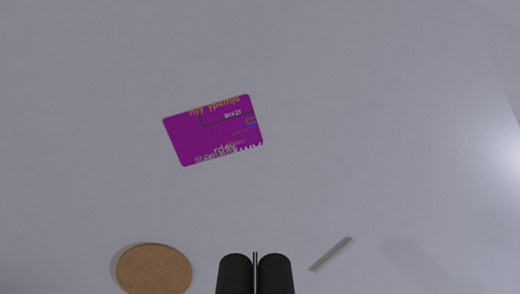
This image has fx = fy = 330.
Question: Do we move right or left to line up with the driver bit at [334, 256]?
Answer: Right

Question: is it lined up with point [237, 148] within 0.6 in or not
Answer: No

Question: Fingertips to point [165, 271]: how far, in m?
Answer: 0.283 m

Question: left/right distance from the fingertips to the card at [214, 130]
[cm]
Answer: 4.0 cm left

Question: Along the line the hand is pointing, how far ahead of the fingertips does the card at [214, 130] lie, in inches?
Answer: 7.7 in

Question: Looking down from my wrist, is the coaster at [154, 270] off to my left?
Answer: Yes

